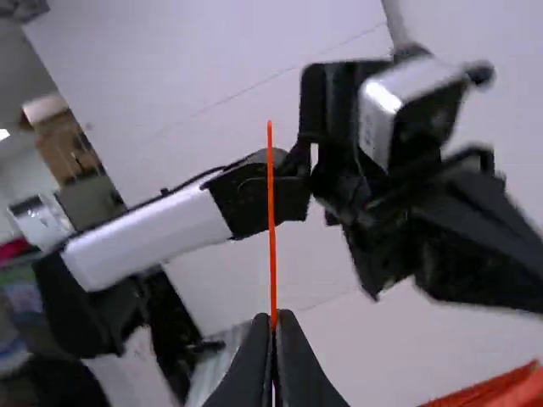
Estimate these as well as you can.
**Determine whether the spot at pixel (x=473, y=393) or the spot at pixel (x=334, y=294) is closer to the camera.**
The spot at pixel (x=473, y=393)

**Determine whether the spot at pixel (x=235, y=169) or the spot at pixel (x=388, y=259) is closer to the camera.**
The spot at pixel (x=388, y=259)

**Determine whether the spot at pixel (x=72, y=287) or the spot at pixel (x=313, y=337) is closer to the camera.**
The spot at pixel (x=72, y=287)

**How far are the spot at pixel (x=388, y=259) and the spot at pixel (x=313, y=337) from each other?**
69.4 cm

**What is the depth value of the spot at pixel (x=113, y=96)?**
78.0 cm

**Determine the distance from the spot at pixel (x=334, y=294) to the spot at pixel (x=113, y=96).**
76.5 cm

